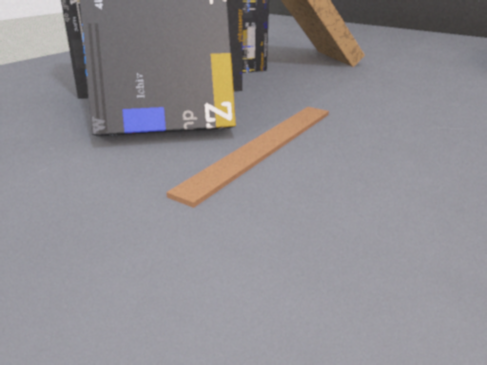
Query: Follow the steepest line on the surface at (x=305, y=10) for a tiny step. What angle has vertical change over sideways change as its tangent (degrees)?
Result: 49°
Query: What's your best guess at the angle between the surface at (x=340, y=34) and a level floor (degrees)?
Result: 90°
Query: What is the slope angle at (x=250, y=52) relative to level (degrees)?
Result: 90°
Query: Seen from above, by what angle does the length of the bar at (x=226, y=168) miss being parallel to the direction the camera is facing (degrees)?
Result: 33°
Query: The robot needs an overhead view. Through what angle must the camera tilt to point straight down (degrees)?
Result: 61°
